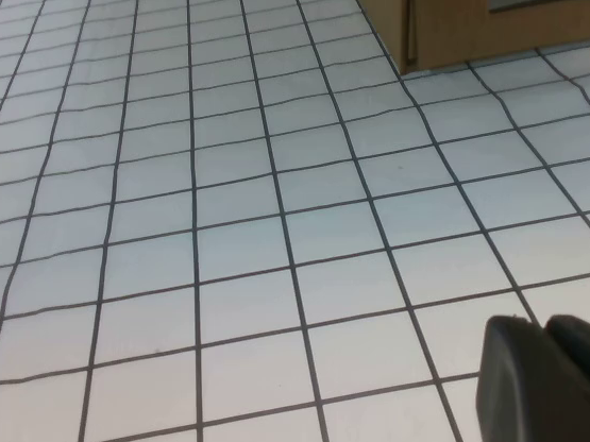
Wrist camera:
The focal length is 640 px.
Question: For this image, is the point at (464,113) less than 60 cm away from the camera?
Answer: yes

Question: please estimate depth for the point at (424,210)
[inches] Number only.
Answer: 13.2

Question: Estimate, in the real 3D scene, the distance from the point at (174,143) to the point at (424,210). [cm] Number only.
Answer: 16.8

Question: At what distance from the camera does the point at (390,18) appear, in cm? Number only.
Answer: 44.5

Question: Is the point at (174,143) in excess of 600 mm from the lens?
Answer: no

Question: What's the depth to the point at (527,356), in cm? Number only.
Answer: 9.7

